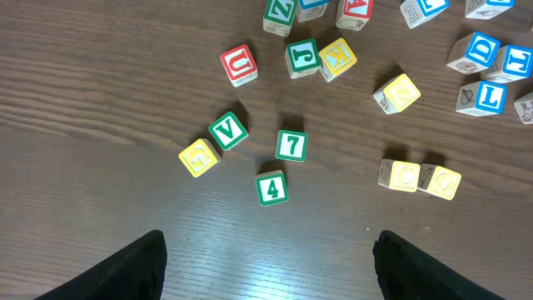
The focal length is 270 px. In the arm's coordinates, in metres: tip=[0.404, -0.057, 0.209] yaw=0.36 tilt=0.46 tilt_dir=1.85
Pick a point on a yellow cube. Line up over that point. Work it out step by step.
Yellow cube: at (198, 157)
Where the gripper would land: (260, 182)
Error right in the image ≈ -0.063 m
Error up in the image ≈ 0.025 m
Image right, in the arm's axes = (cos(yaw), sin(yaw)) = (cos(0.36), sin(0.36)) = (0.936, 0.352)
Image up, in the arm's axes = (-sin(yaw), cos(yaw)) = (-0.352, 0.936)
Move = error right × image right + error up × image up = -0.063 × (0.936, 0.352) + 0.025 × (-0.352, 0.936) = (-0.068, 0.001) m
Goal = tip + move = (0.404, -0.057) + (-0.068, 0.001) = (0.336, -0.056) m
Distance to move = √((-0.068)² + 0.001²) = 0.068 m
Lined up already (within 0.02 m)? 0.068 ≥ 0.02, so no
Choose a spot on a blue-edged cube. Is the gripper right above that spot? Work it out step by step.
Blue-edged cube: at (481, 97)
Where the gripper would land: (260, 182)
Error right in the image ≈ 0.233 m
Error up in the image ≈ 0.093 m
Image right, in the arm's axes = (cos(yaw), sin(yaw)) = (cos(0.36), sin(0.36)) = (0.936, 0.352)
Image up, in the arm's axes = (-sin(yaw), cos(yaw)) = (-0.352, 0.936)
Move = error right × image right + error up × image up = 0.233 × (0.936, 0.352) + 0.093 × (-0.352, 0.936) = (0.185, 0.169) m
Goal = tip + move = (0.404, -0.057) + (0.185, 0.169) = (0.589, 0.112) m
Distance to move = √(0.185² + 0.169²) = 0.251 m
Lined up (within 0.02 m)? 0.251 ≥ 0.02, so no
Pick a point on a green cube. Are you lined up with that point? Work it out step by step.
Green cube: at (228, 132)
Where the gripper would land: (260, 182)
Error right in the image ≈ -0.033 m
Error up in the image ≈ 0.052 m
Image right, in the arm's axes = (cos(yaw), sin(yaw)) = (cos(0.36), sin(0.36)) = (0.936, 0.352)
Image up, in the arm's axes = (-sin(yaw), cos(yaw)) = (-0.352, 0.936)
Move = error right × image right + error up × image up = -0.033 × (0.936, 0.352) + 0.052 × (-0.352, 0.936) = (-0.049, 0.037) m
Goal = tip + move = (0.404, -0.057) + (-0.049, 0.037) = (0.355, -0.020) m
Distance to move = √((-0.049)² + 0.037²) = 0.061 m
Lined up (within 0.02 m)? 0.061 ≥ 0.02, so no
